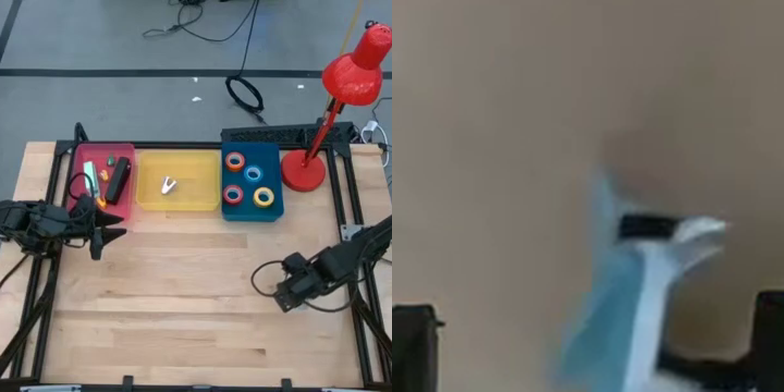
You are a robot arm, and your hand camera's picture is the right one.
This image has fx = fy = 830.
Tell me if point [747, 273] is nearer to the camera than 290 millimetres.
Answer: yes
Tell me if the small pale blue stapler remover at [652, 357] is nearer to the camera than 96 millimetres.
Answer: no
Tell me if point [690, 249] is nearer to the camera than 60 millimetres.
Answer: no
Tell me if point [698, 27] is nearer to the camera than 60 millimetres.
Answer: no
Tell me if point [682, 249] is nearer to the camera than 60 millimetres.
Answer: no
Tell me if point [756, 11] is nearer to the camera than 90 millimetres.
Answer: no
